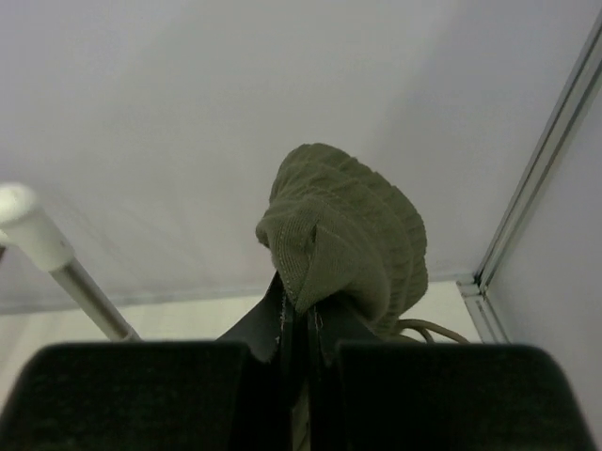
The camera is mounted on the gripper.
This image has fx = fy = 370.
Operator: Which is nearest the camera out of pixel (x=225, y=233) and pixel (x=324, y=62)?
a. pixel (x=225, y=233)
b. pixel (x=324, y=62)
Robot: b
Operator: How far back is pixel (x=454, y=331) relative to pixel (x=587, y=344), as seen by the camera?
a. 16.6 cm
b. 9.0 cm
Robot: a
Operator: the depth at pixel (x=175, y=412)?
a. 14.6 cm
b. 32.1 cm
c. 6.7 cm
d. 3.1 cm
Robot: d
